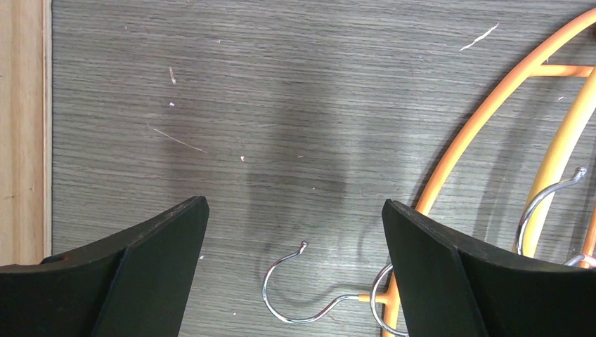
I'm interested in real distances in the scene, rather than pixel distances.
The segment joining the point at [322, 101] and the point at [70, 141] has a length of 16.6cm.
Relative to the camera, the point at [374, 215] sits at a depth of 19.5cm.
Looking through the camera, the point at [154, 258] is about 9.6cm away.
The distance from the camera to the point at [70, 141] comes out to 19.6cm.
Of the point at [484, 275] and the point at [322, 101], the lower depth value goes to the point at [484, 275].
